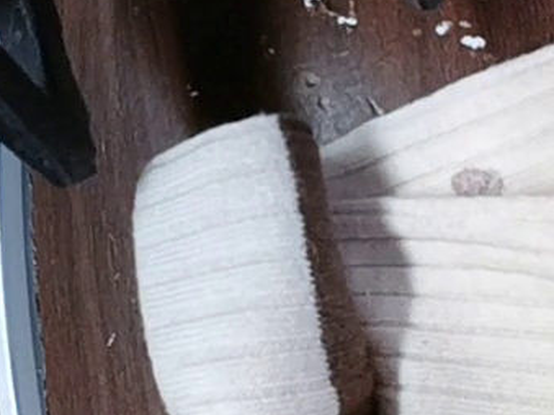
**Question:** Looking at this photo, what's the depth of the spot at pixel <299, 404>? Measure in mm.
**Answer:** Estimated at 78 mm.

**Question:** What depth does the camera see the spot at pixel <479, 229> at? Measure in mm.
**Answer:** About 94 mm from the camera.

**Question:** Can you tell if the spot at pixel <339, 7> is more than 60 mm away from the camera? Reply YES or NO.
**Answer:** YES

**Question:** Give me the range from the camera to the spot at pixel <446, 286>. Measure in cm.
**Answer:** It's roughly 9.7 cm from the lens.

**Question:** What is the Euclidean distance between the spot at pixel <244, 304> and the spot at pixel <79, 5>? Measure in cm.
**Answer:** Estimated: 11.2 cm.

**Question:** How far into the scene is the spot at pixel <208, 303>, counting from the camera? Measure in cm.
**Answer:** 8.3 cm or so.

